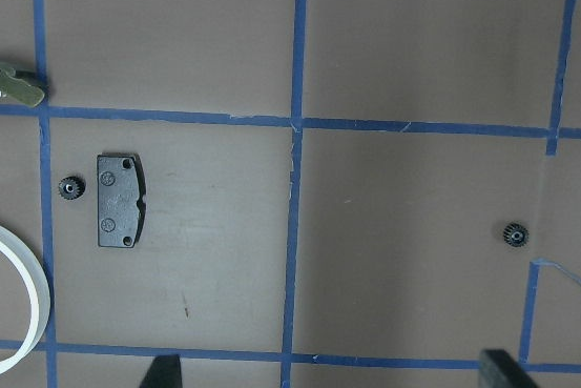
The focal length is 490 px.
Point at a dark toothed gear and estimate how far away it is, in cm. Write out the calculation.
Location: (71, 186)
Edge pixels: (58, 188), (84, 188)
Apparent size = 84 − 58 = 26 px
Real size ≈ 2.3 cm
Distance from the camera = focal length × real size ÷ apparent size = 490 × 2.3 ÷ 26 = 43.3 cm
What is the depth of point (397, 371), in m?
0.50
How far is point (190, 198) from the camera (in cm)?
47.3
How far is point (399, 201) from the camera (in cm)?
47.1
